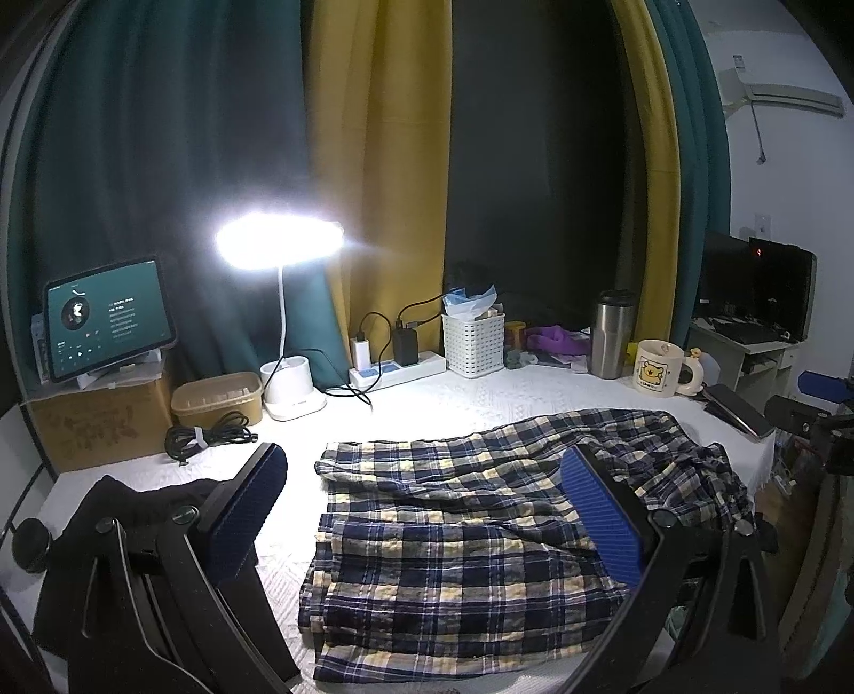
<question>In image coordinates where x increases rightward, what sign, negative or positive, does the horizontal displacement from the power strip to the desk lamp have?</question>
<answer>negative</answer>
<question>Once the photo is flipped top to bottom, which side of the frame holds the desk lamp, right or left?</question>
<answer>left</answer>
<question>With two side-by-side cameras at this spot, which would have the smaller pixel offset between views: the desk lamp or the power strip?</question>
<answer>the power strip</answer>
